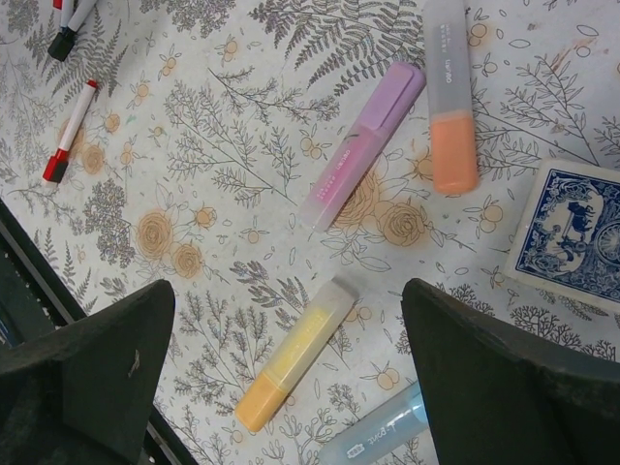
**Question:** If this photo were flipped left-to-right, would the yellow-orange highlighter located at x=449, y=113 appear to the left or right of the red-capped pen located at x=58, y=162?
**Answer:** Left.

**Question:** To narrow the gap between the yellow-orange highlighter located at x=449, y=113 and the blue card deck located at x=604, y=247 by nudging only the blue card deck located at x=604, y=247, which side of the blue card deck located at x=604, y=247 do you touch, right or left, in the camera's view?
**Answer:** Right.

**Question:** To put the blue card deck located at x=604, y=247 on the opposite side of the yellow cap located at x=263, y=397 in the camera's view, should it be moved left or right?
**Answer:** Left.

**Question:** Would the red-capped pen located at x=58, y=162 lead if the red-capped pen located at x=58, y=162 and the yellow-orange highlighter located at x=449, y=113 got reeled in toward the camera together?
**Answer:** No.

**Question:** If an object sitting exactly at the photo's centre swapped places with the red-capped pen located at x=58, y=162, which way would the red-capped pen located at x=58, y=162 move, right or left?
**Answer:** Right.

